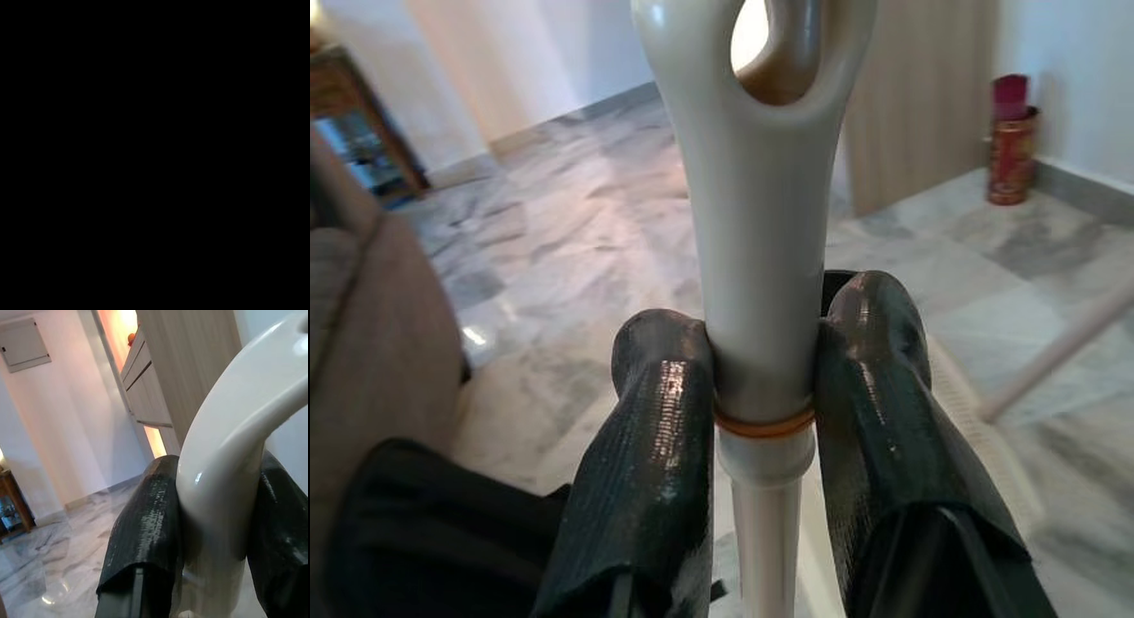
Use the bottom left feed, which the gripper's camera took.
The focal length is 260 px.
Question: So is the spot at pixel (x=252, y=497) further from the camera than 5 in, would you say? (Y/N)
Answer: N

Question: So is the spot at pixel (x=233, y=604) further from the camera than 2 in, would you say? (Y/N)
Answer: Y

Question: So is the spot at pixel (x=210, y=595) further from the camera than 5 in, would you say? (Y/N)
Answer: N

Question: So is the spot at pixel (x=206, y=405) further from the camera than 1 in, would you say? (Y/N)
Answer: Y

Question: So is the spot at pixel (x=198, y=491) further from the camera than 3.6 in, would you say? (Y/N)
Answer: N

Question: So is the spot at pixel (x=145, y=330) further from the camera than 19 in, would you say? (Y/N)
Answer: Y

